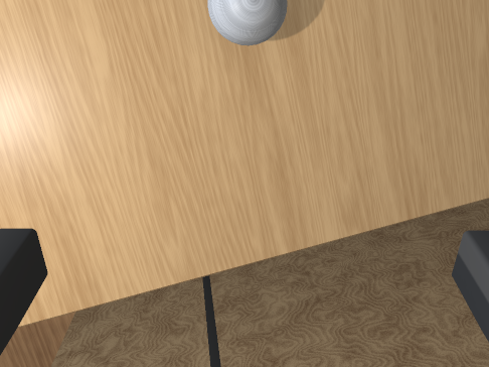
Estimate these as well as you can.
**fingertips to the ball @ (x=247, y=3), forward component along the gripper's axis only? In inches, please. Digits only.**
11.6

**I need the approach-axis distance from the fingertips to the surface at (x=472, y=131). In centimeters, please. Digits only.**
35.8

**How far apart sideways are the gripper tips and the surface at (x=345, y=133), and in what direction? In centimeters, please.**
right 9.1

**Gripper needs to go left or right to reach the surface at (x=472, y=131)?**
right

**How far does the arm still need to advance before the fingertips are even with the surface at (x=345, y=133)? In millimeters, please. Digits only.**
339

